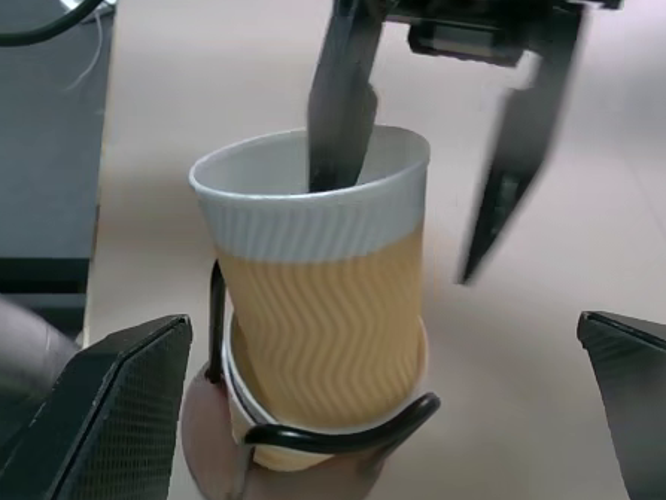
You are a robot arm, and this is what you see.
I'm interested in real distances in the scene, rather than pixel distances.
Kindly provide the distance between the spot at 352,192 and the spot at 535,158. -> 2.3 inches
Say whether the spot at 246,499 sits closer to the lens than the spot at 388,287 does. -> No
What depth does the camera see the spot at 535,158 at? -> 6.8 inches
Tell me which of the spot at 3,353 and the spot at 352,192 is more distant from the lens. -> The spot at 3,353
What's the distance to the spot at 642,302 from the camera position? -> 14.8 inches
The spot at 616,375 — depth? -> 3.5 inches
